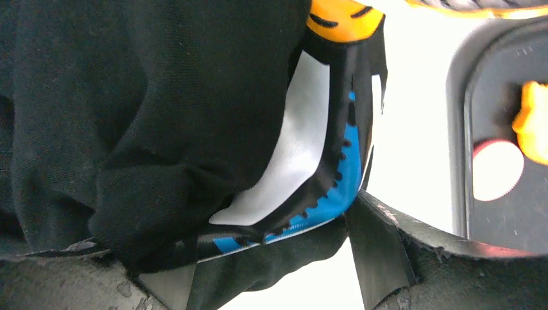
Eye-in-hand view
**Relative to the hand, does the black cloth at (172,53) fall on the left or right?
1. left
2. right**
1

